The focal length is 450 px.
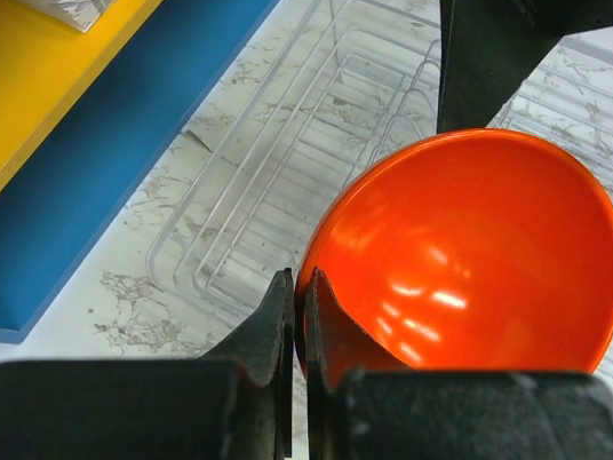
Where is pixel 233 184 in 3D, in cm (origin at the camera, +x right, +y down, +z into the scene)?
(-7.0, -4.3, 43.0)

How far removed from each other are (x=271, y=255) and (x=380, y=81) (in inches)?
8.31

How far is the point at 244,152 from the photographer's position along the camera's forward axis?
44.0cm

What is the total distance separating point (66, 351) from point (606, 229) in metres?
0.406

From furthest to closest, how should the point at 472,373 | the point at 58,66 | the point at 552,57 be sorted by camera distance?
the point at 552,57 > the point at 58,66 > the point at 472,373

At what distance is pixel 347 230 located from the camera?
0.152m

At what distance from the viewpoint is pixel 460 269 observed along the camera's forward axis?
0.553 ft

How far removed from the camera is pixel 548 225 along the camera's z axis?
155mm

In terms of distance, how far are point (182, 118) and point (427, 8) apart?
290mm

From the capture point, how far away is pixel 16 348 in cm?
39.1

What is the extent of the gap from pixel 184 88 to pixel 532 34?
344 millimetres

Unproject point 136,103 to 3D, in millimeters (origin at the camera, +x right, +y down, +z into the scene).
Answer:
(-171, -127, 447)

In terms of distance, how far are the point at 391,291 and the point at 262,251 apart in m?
0.253

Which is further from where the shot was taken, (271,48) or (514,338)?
(271,48)

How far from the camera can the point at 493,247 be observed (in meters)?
0.165

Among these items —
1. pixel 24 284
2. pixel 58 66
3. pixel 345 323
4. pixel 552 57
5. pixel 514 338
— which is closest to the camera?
pixel 345 323

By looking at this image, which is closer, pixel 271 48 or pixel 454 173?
pixel 454 173

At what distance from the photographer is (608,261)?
0.149 m

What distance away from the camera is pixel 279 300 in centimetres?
11.3

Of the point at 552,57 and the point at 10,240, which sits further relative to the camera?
the point at 552,57

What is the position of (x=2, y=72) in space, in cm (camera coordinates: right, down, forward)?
(-20.9, -10.8, 30.5)

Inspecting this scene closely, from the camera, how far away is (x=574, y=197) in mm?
144

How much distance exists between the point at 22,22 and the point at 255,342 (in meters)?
0.345
